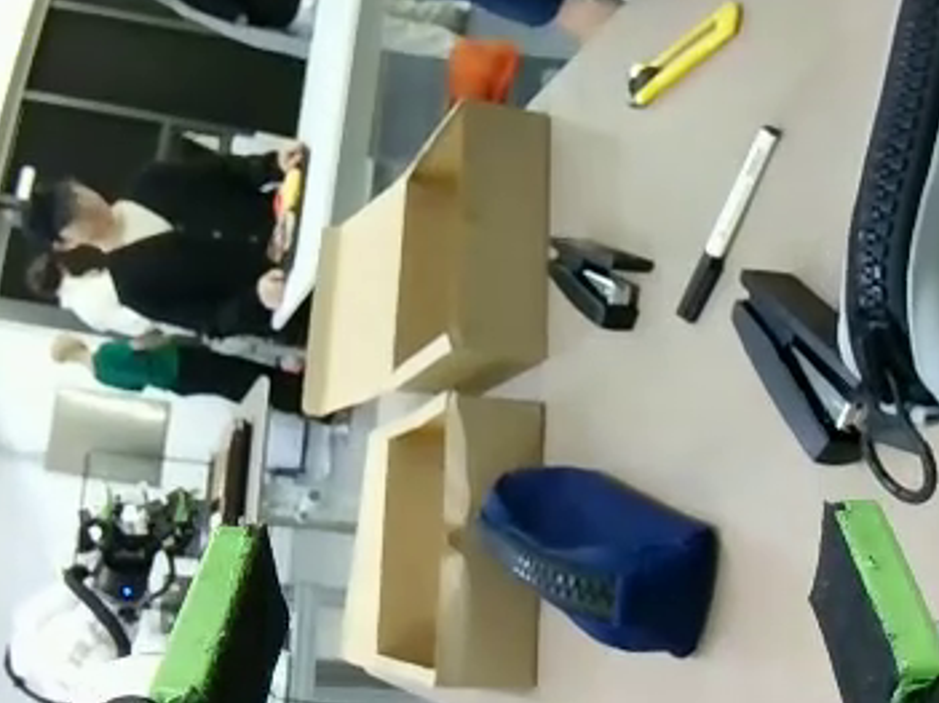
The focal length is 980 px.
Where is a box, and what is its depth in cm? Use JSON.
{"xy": [407, 637], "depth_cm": 89.7}
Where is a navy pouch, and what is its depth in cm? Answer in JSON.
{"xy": [621, 562], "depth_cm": 53.7}
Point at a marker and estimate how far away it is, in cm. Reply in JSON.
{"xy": [710, 268], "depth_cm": 59.4}
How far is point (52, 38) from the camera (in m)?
6.616
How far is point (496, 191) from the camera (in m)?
0.855
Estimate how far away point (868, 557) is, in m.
0.118
